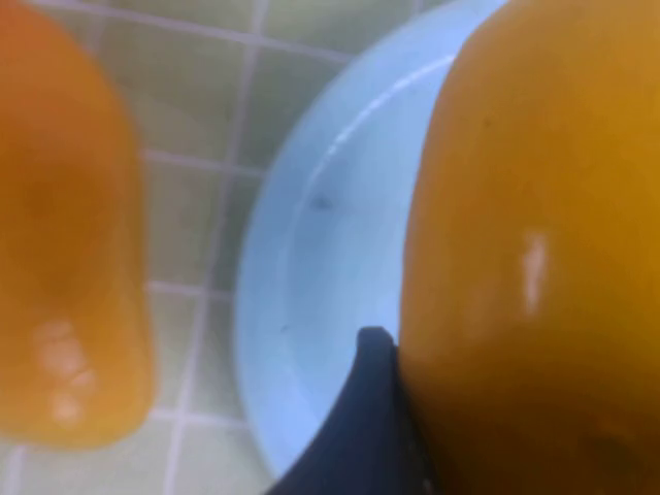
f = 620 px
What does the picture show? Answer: A blurry close-up shows two smooth orange objects and a pale blue plate on a surface with a grid pattern.
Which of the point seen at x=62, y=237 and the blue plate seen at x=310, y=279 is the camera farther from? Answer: Probably the blue plate.
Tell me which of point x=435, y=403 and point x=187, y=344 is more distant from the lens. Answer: Point x=187, y=344 is further.
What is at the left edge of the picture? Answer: It is a smooth, shiny orange object with a rounded end.
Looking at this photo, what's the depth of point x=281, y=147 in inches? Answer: Estimated at 7.7 inches.
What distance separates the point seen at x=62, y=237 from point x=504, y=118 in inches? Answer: ~3.9 inches
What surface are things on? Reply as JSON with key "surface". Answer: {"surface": "a pale surface with a grid of lighter lines"}
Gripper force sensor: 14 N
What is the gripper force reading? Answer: The gripper force reading is 14 N.
